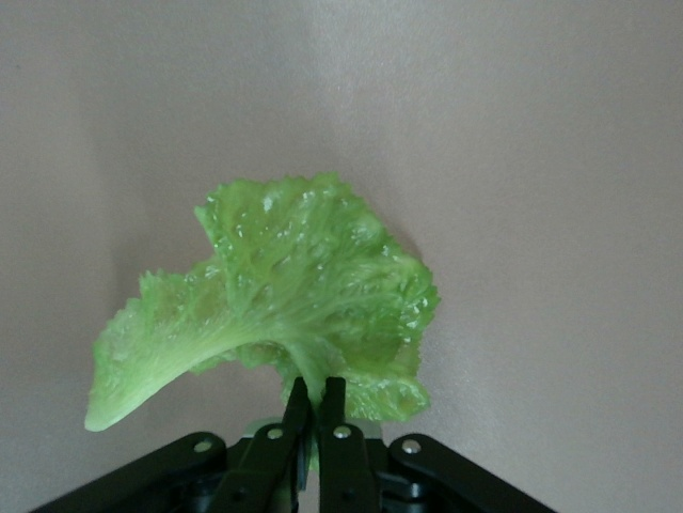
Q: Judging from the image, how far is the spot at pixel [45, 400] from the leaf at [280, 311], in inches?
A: About 6.3 inches
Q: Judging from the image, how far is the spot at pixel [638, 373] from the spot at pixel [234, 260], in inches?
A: About 7.8 inches
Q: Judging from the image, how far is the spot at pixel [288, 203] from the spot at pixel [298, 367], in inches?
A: About 2.3 inches
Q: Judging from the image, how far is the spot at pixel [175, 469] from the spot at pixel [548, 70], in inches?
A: About 7.8 inches
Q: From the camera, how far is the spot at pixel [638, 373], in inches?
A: About 7.9 inches
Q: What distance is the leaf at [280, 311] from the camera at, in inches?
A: About 5.5 inches
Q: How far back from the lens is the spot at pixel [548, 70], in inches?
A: About 6.9 inches
